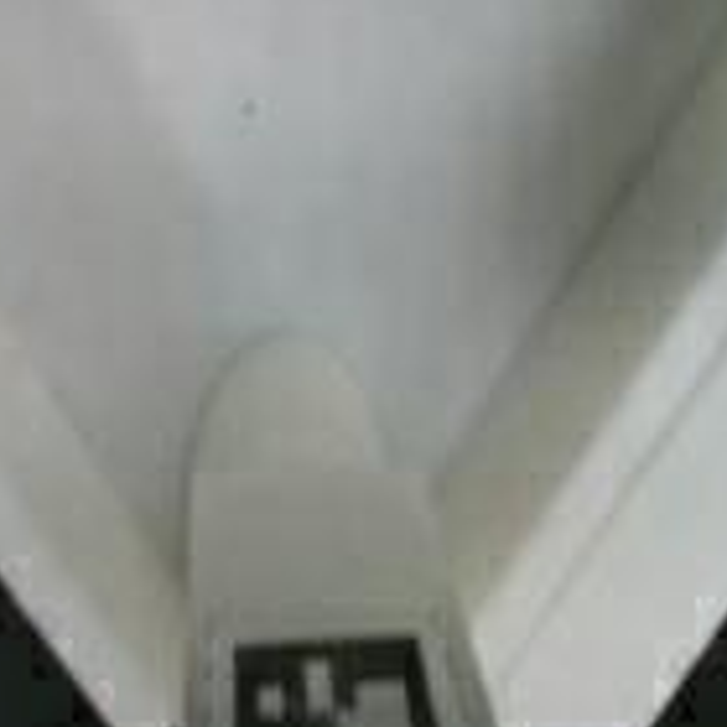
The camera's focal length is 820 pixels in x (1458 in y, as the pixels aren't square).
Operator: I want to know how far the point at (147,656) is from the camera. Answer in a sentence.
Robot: The picture puts the point at (147,656) at a depth of 12 cm.
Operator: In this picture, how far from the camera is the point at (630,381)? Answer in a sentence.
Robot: From the lens, the point at (630,381) is about 12 cm away.
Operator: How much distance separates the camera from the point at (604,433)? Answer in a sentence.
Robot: In camera coordinates, the point at (604,433) has a depth of 12 cm.
